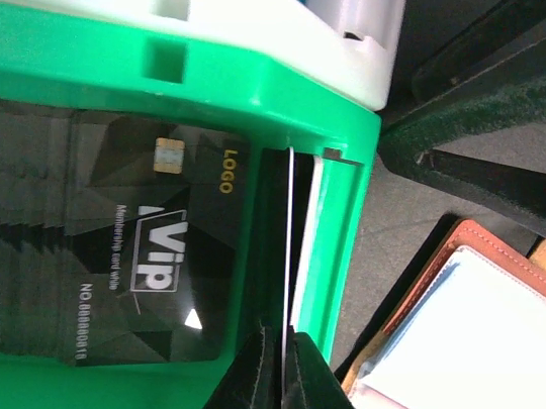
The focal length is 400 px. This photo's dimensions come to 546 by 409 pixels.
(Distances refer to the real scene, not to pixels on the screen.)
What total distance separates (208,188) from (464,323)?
121 mm

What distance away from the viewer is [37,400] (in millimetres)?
123

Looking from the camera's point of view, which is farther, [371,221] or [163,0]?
[371,221]

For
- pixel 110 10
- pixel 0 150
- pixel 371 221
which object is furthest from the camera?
pixel 371 221

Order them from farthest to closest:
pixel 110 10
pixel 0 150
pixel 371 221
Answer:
1. pixel 371 221
2. pixel 0 150
3. pixel 110 10

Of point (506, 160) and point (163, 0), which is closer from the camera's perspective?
point (163, 0)

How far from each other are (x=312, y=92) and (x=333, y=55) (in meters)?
0.012

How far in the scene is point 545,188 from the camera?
10.5 centimetres

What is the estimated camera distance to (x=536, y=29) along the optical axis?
4.39 inches

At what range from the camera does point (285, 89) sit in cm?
7.9

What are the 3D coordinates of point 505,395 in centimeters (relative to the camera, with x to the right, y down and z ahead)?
(10.5, 8.7, 17.5)

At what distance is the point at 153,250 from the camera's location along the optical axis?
0.446ft

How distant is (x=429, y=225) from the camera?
0.534ft

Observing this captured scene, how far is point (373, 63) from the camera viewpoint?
0.109m

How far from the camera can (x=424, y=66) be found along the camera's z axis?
140 mm

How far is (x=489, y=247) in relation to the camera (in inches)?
6.48

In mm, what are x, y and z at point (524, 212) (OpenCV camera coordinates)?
(67, 2, 104)

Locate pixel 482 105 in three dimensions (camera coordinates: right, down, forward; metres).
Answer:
(0.045, -0.021, 0.085)

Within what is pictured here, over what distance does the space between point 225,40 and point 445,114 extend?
5.6 centimetres

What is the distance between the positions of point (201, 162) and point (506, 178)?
3.68 inches

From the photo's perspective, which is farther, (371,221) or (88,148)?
(371,221)

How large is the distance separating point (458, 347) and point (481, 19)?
0.420 ft

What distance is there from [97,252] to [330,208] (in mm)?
78
